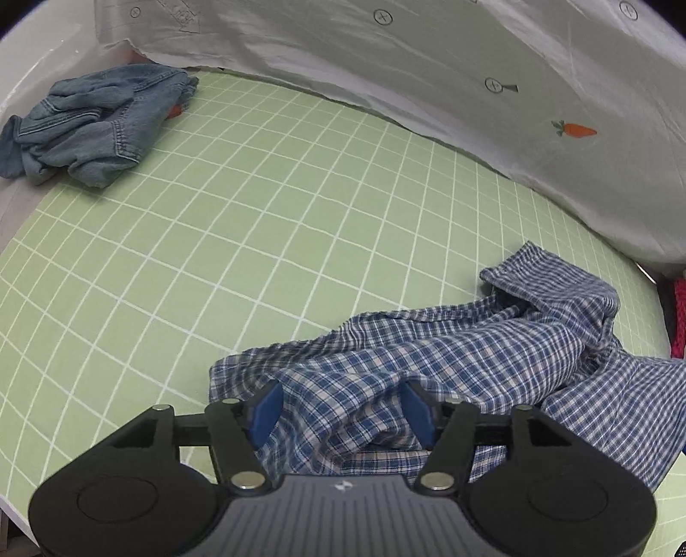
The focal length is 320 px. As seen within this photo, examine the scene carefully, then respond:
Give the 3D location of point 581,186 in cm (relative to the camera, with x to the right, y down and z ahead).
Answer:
(41.2, -21.1, 40.5)

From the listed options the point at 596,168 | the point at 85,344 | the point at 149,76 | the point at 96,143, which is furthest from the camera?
the point at 596,168

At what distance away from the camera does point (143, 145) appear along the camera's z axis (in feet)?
0.926

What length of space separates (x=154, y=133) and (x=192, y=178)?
3.69 inches

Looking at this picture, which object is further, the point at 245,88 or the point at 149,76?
the point at 245,88

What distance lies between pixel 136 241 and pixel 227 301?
0.390 ft

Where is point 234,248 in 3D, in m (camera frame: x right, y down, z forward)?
(-0.098, -0.055, 0.274)

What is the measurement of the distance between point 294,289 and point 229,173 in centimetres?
16.6

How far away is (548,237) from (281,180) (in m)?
0.392

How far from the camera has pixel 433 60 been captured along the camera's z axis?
1.142ft

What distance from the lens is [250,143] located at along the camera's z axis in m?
0.346

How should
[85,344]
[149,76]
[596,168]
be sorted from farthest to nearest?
[596,168] → [149,76] → [85,344]

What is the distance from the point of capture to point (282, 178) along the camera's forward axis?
32.8 cm

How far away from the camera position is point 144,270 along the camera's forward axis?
0.801 ft

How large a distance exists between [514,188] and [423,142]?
167mm

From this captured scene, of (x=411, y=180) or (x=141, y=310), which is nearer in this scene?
(x=141, y=310)

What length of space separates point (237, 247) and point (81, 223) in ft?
0.623

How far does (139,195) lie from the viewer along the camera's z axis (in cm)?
27.9

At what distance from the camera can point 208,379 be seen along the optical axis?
220 mm

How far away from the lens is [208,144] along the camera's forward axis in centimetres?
33.3

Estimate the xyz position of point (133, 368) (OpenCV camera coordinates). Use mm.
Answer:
(-163, 47, 207)

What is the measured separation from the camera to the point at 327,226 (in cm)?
30.9

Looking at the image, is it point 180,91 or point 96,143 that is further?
point 180,91
